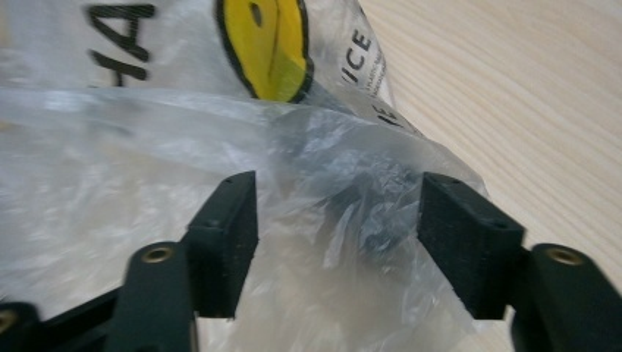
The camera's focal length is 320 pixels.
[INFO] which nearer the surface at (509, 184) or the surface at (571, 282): the surface at (571, 282)
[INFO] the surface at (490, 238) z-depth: 0.07 m
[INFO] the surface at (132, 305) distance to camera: 0.05 m
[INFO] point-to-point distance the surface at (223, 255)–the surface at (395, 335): 0.15 m
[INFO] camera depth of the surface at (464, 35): 0.27 m
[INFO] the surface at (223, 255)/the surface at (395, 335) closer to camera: the surface at (223, 255)
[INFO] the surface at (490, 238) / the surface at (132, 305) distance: 0.07 m
